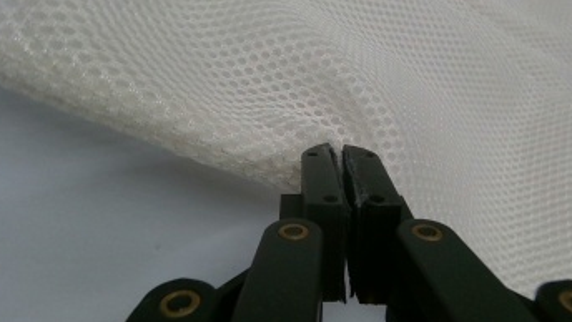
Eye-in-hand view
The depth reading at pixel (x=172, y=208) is 5.1 inches.
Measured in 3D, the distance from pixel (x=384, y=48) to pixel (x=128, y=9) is 4.9 inches.
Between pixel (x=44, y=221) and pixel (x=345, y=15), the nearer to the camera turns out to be pixel (x=44, y=221).
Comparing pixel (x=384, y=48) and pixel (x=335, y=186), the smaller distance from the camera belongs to pixel (x=335, y=186).
